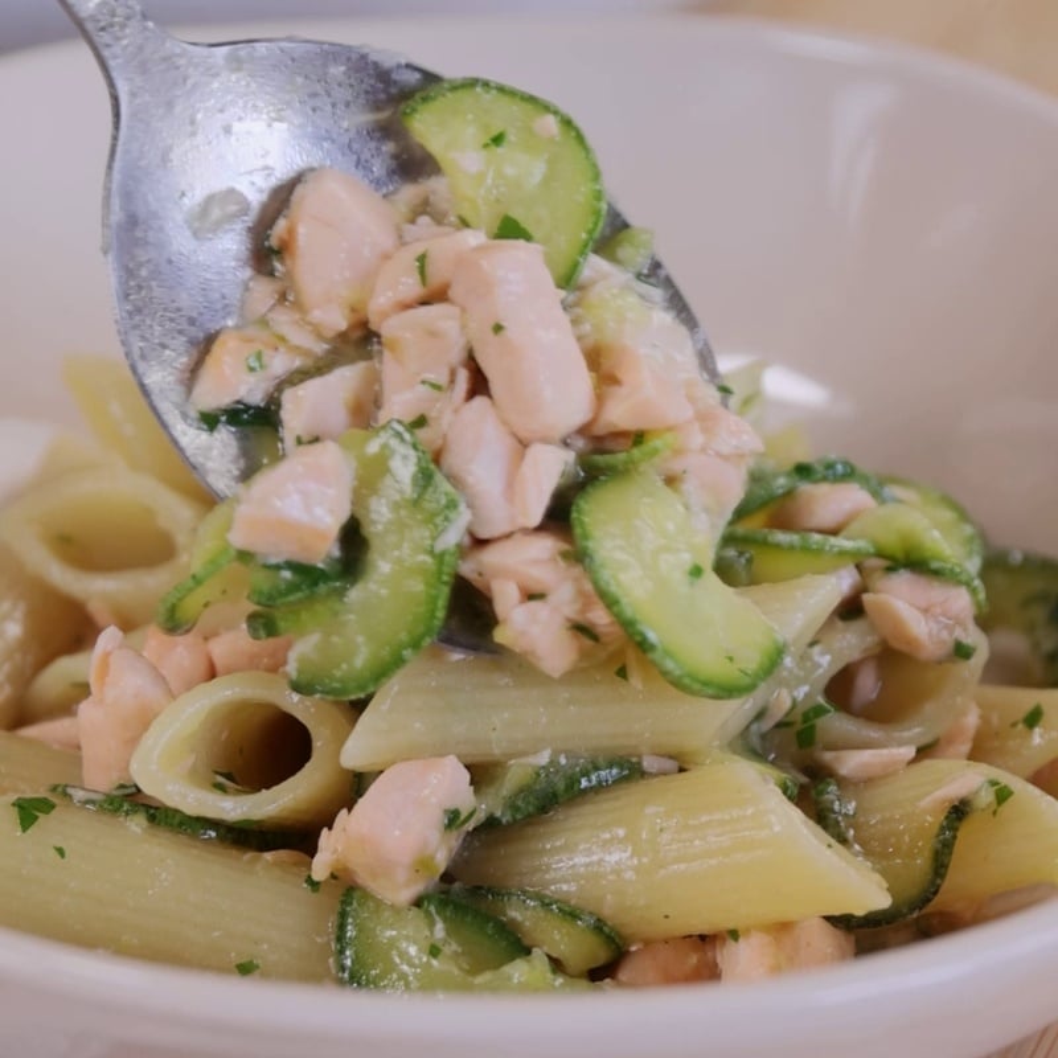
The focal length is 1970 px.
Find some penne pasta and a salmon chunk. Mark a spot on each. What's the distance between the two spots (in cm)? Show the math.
Penne pasta: pixel (568, 704), depth ≈ 17.8 cm
Salmon chunk: pixel (523, 340), depth ≈ 17.4 cm
Gap across the image ≈ 3.3 cm
Depth gap = 17.8 - 17.4 = 0.4 cm
Distance = sqrt(gap across the image^2 + depth gap^2) = sqrt(3.3^2 + 0.4^2) = 3.3 cm
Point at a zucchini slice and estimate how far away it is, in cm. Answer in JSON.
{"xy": [385, 573], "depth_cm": 16.9}
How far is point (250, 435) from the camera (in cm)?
19.1
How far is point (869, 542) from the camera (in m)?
0.199
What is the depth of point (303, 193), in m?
0.195
